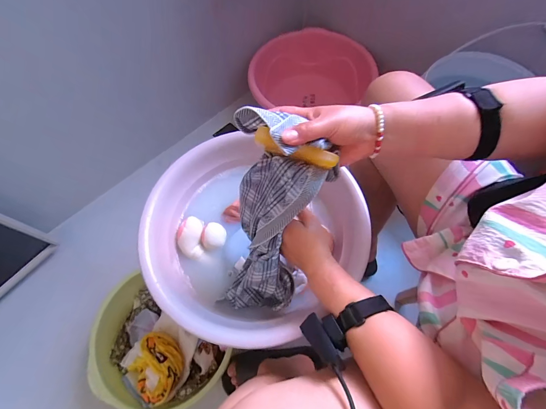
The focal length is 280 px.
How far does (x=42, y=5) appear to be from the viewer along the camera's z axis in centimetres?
84.7

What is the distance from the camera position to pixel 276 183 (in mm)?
364

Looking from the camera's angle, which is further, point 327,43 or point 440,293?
point 327,43

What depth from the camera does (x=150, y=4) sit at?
3.113 feet

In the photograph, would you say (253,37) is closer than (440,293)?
No

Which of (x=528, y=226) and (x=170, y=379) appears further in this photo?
(x=170, y=379)

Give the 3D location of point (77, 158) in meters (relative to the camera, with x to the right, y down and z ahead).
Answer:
(-0.721, -0.170, 1.022)

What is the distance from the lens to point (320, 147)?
32.5cm

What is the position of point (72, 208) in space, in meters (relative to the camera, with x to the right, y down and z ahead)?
(-0.716, 0.013, 0.990)

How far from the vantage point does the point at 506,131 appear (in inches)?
12.74

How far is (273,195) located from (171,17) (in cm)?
100.0

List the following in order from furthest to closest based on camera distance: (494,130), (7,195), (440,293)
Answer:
1. (7,195)
2. (440,293)
3. (494,130)

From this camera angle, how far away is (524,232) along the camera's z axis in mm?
250

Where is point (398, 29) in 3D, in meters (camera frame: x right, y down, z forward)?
(0.563, -0.784, 1.242)

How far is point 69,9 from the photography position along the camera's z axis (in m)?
0.884

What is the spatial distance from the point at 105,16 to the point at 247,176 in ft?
3.140

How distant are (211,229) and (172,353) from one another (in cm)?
33.8

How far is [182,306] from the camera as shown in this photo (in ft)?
1.462

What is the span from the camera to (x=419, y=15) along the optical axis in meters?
1.154

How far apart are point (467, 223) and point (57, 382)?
4.911ft

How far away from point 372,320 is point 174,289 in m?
0.320

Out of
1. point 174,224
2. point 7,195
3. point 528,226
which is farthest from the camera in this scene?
point 7,195

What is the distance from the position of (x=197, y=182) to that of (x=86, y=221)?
68.6cm
